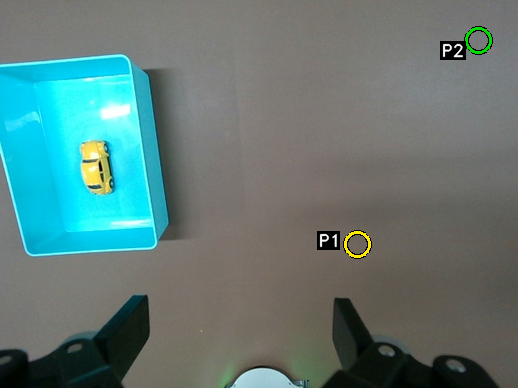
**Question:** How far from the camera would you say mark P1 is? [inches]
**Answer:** 25.3 in

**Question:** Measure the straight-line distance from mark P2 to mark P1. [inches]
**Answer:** 17.2 in

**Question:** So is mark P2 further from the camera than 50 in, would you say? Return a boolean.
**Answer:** False

